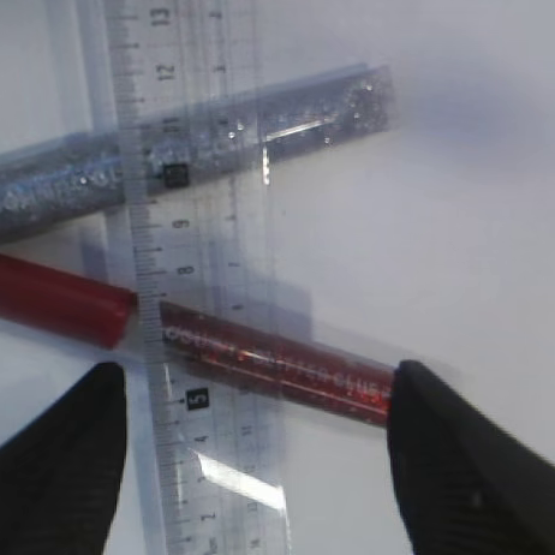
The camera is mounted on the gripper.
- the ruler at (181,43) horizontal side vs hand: left
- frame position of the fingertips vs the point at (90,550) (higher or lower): higher
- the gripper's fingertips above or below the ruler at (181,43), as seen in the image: below
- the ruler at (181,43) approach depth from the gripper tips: 1.2 in
